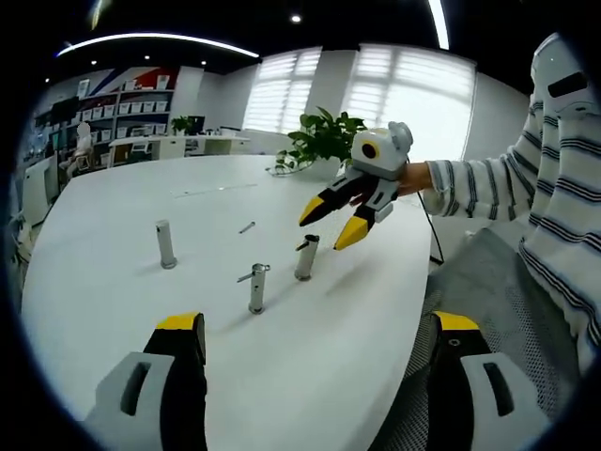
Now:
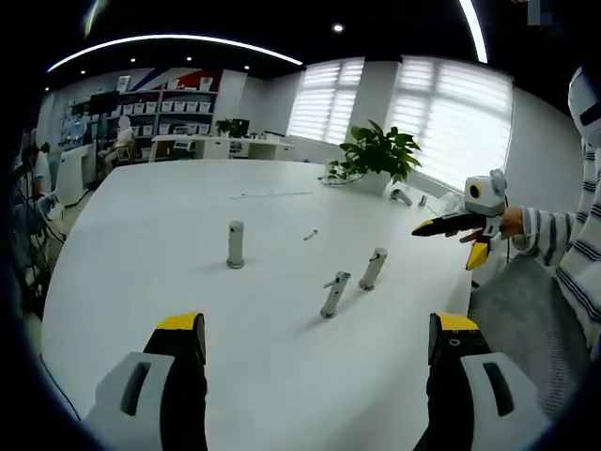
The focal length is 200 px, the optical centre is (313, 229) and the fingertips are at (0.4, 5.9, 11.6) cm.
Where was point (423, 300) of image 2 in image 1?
[367, 286]
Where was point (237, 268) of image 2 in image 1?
[169, 268]
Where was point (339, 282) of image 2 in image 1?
[255, 275]
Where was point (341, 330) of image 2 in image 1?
[272, 325]
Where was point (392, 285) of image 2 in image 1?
[330, 273]
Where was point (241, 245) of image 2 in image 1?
[170, 244]
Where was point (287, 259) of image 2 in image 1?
[219, 255]
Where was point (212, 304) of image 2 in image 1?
[145, 307]
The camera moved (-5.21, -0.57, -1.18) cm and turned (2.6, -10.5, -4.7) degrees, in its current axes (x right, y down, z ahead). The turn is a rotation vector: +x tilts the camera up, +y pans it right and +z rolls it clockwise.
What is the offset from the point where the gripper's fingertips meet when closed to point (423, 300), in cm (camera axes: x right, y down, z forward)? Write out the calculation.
In image 1: (367, 286)
Lens distortion: too large to triangulate
Estimated depth ≈ 28.5 cm
Right of the camera ≈ 18.6 cm
Down from the camera ≈ 11.9 cm
Offset = (right, down, depth) - fingertips = (18.6, 11.9, 28.5) - (0.4, 5.9, 11.6) = (18.2, 6.0, 16.9) cm
Between the fingers? no
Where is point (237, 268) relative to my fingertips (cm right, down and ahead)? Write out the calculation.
In image 1: (169, 268)
Lens distortion: too large to triangulate
Estimated depth ≈ 26.2 cm
Right of the camera ≈ -10.8 cm
Down from the camera ≈ 5.4 cm
Offset = (right, down, depth) - fingertips = (-10.8, 5.4, 26.2) - (0.4, 5.9, 11.6) = (-11.2, -0.5, 14.6) cm
Between the fingers? no
